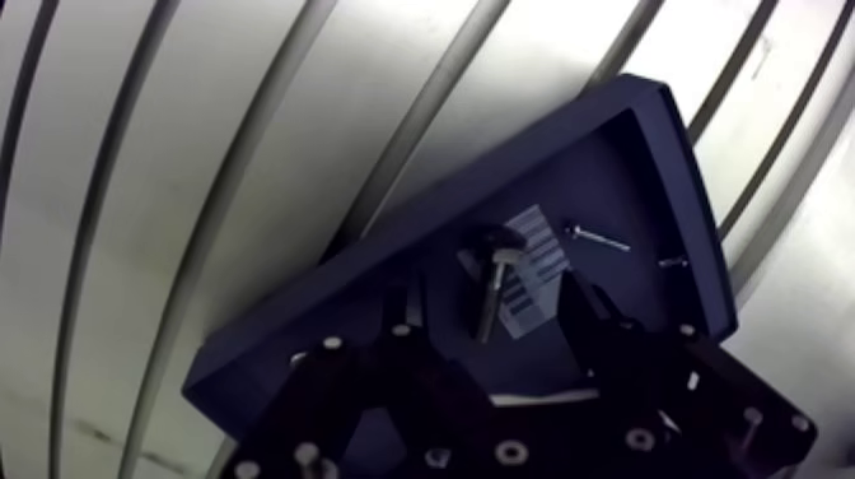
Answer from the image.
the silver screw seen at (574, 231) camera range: 18 cm
